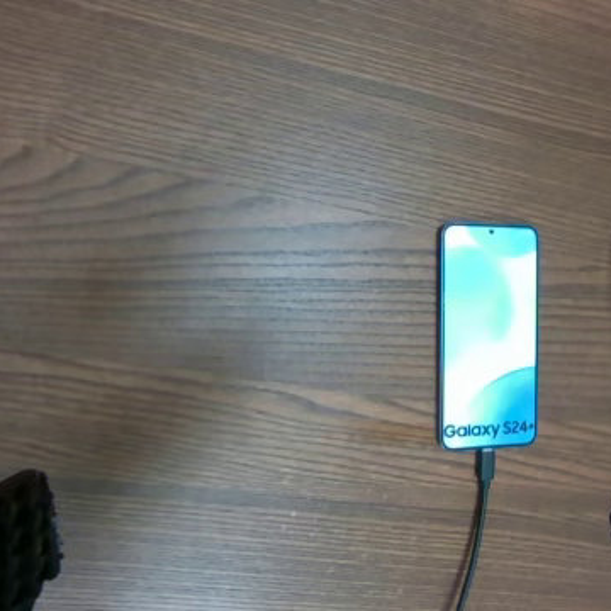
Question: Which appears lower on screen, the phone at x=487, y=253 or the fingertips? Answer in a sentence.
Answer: The fingertips are lower in the picture.

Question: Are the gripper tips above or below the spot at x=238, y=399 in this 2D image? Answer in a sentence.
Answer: The gripper tips appear below the spot at x=238, y=399 in the 2D image.

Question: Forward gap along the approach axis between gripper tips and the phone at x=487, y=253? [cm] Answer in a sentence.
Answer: Looking down the gripper's axis, the fingertips are behind the phone at x=487, y=253 by 29.3 cm.

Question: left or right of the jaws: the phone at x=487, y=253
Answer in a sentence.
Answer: With the gripper as reference, the phone at x=487, y=253 sits to the right.

